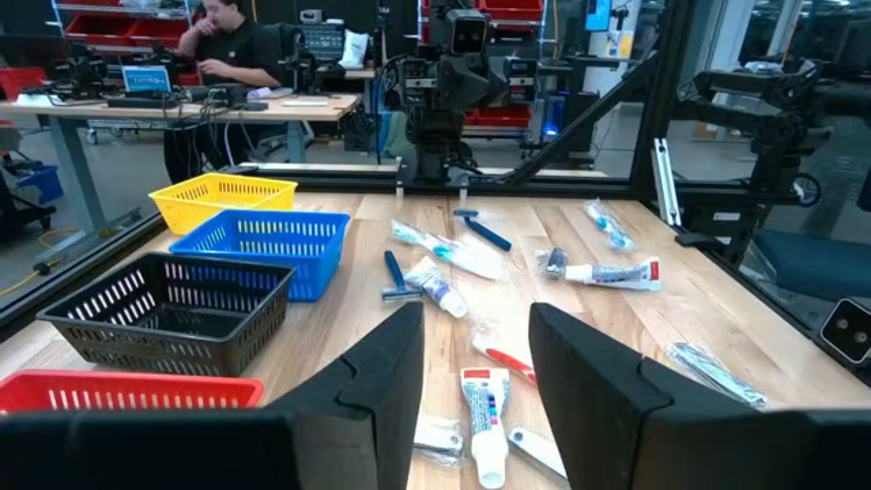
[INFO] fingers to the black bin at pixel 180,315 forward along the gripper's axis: 27.4 centimeters
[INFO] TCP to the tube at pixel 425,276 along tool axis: 34.0 centimeters
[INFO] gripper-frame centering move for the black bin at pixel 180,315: left: 25.9 centimeters, down: 14.6 centimeters
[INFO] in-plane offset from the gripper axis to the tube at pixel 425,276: left: 2.7 centimeters, down: 13.4 centimeters
